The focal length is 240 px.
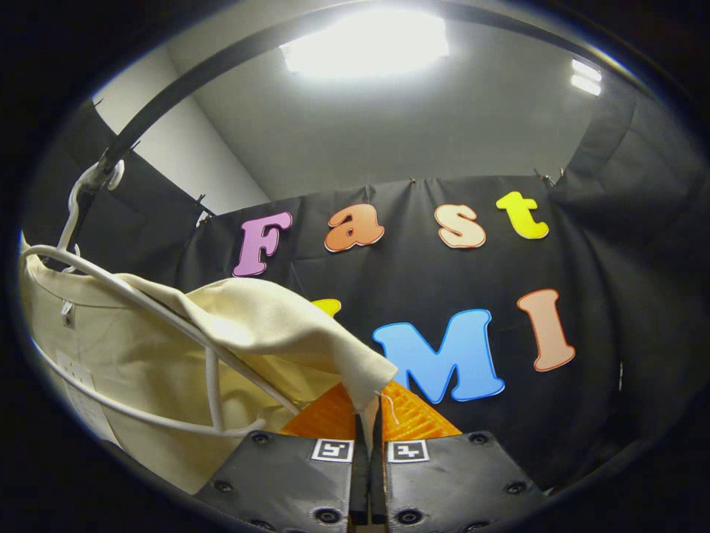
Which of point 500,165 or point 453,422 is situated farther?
point 500,165

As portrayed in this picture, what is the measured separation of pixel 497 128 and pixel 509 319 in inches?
88.97

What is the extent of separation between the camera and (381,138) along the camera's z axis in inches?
77.88

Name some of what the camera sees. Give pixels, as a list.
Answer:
- black rail (132, 129)

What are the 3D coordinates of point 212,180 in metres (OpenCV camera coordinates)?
(-1.390, -0.944, 1.839)

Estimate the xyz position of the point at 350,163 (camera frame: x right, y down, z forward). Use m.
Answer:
(-0.059, -1.238, 2.307)

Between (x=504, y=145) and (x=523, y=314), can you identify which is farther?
(x=504, y=145)

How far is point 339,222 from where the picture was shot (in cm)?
96.2

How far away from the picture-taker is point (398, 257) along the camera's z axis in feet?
2.555

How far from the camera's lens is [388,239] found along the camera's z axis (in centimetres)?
84.3

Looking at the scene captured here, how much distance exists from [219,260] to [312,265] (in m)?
0.486

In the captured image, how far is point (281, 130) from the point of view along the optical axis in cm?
183.1

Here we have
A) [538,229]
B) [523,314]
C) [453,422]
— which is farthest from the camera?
[538,229]

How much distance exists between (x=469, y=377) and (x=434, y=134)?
2311mm

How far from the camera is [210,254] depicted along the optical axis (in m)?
1.002

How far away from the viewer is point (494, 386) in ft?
1.461

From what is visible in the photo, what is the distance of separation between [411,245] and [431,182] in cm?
44.7

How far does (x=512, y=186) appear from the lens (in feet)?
2.787
